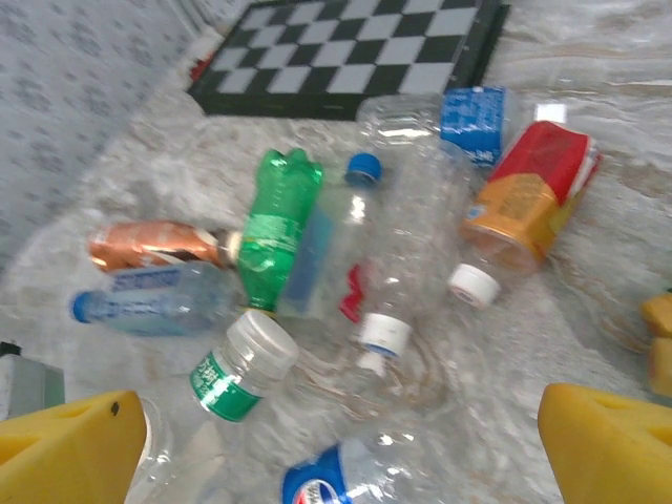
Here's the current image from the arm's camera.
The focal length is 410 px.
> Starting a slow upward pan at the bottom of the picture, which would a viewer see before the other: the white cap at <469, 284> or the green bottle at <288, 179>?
The white cap.
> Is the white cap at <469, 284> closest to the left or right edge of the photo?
Right.
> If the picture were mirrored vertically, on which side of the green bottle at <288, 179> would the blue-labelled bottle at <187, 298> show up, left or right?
Left.
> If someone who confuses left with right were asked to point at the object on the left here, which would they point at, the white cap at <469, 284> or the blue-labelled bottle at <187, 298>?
The white cap.
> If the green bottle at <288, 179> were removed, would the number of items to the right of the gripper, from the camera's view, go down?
No.
